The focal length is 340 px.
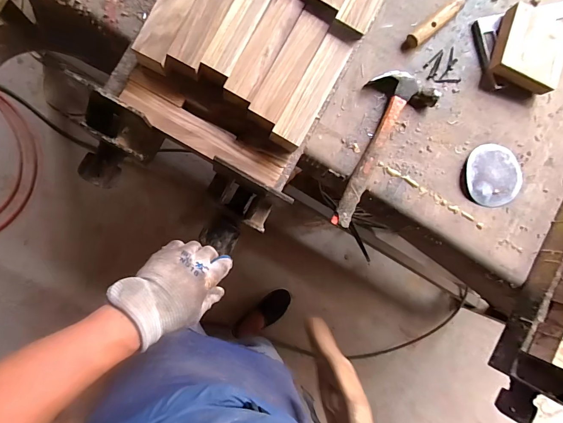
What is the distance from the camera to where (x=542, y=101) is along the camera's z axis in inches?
26.32

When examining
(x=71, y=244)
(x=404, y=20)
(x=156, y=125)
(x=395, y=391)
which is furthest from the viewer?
(x=395, y=391)

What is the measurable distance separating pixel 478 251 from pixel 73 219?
4.031 ft

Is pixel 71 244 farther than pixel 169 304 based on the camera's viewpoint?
Yes

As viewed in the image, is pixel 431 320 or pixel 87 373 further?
pixel 431 320

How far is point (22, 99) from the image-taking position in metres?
1.16

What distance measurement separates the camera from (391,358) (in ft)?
4.69

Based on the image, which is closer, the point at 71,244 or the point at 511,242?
the point at 511,242

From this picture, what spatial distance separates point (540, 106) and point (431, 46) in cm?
23.6

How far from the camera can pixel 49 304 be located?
44.26 inches

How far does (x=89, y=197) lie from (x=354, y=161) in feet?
3.28

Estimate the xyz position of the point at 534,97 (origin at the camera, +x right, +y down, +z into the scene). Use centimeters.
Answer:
(47.0, -21.3, 66.8)

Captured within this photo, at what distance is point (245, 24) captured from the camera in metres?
0.45

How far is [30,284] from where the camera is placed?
1.12 m

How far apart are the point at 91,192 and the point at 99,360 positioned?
39.89 inches

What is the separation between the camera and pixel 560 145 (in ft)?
2.25

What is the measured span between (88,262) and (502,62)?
1298mm

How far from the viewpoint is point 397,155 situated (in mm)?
631

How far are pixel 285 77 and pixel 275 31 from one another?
0.06 metres

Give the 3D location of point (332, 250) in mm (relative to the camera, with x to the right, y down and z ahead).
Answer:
(205, 159, 1423)

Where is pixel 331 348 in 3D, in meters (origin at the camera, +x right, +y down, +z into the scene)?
(0.106, 0.294, 0.741)

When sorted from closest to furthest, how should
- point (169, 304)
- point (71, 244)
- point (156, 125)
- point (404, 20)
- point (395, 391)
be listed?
point (169, 304) → point (156, 125) → point (404, 20) → point (71, 244) → point (395, 391)

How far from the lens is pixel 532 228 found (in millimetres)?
685
